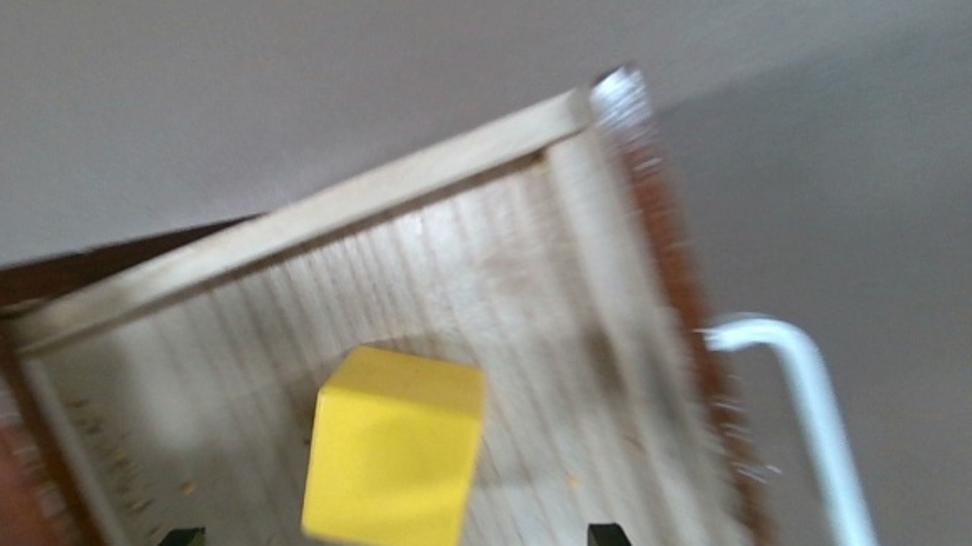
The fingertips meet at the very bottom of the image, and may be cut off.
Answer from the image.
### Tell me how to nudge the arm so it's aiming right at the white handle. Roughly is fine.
Right by 19 centimetres, then up by 1 centimetre.

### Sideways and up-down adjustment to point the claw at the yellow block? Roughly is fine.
Left by 0 centimetres, then up by 2 centimetres.

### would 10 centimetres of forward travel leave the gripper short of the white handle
Yes.

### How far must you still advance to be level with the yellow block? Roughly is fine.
About 3 centimetres.

